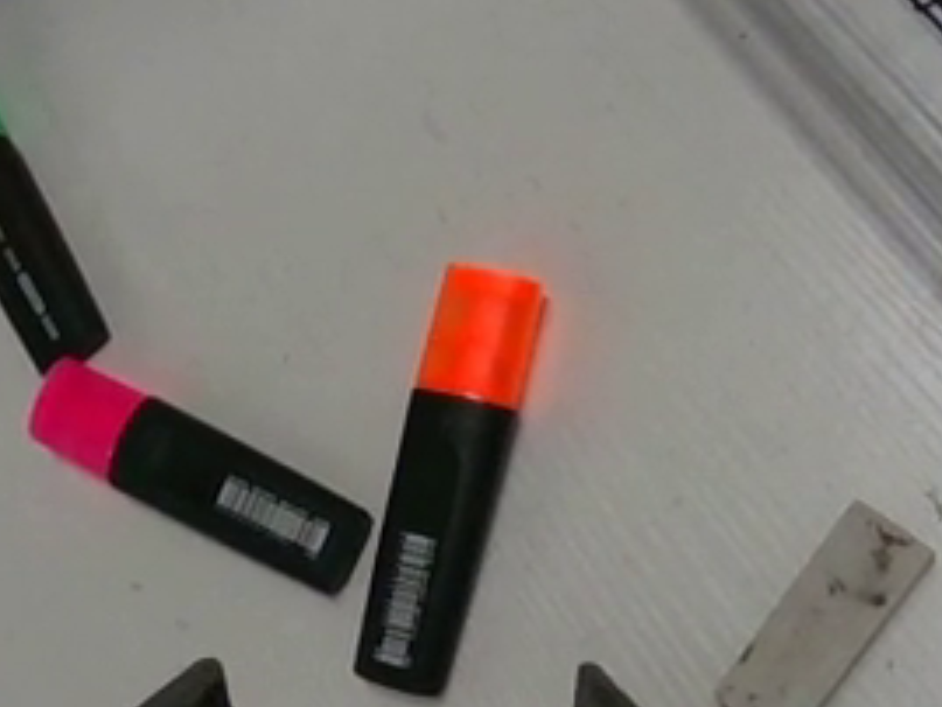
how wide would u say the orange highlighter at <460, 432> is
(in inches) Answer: Approx. 1.0 in
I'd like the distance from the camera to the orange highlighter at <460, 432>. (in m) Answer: Approx. 0.333 m
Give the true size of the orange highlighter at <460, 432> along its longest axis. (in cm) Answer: Approx. 10.5 cm
